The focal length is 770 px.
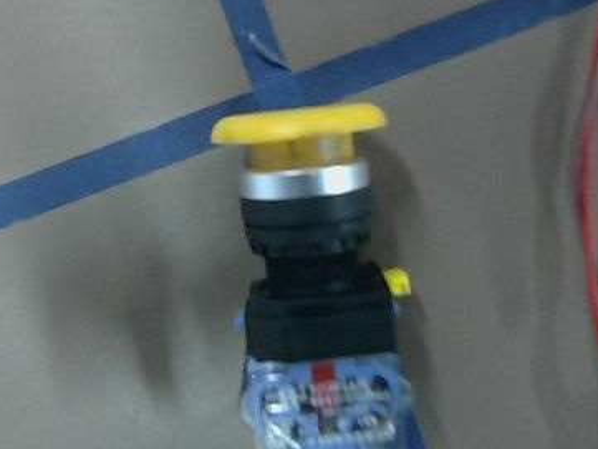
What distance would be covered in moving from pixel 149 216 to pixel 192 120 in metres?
0.026

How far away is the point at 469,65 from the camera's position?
0.189 metres

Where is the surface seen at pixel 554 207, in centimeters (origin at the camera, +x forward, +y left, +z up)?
(19.2, -6.4, 0.4)

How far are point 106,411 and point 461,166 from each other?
0.355 feet

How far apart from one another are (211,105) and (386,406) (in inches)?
3.26

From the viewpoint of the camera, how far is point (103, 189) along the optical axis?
0.623ft

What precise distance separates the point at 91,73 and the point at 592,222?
0.424ft

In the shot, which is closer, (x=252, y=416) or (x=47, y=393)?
(x=252, y=416)

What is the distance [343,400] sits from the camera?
6.45 inches

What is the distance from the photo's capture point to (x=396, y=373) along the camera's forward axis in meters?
0.164

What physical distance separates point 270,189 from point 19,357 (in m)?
0.082

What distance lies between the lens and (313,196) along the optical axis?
160mm

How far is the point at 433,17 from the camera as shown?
188 millimetres

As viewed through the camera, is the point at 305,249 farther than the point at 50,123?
No

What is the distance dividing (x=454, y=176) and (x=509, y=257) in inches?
0.98

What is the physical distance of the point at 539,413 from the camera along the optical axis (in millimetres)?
197

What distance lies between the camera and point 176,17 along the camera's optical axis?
187 millimetres

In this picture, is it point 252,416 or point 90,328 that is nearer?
point 252,416

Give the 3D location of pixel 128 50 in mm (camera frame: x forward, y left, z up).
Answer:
(187, 42, 43)

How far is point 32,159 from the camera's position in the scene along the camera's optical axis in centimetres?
18.9

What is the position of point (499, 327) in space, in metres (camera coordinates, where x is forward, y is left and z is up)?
(0.195, -0.051, -0.026)
